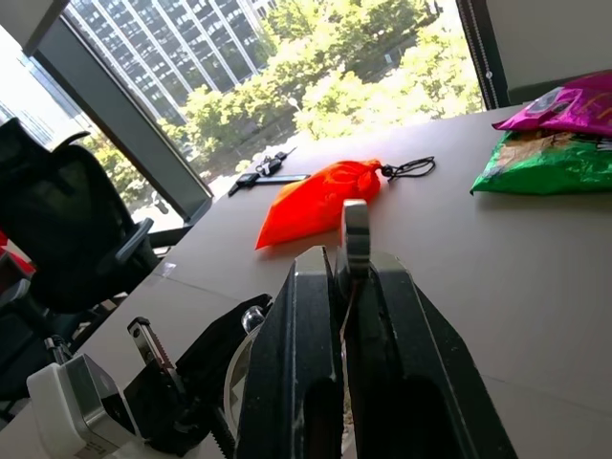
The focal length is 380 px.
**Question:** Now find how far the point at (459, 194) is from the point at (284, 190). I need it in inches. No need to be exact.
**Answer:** 10 in

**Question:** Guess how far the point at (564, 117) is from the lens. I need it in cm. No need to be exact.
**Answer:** 38 cm

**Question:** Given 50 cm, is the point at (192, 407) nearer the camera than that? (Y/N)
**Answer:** Y

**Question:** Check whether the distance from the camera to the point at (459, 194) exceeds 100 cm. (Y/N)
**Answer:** N

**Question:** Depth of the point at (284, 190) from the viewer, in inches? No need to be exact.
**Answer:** 23 in

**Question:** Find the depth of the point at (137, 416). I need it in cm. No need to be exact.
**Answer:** 21 cm

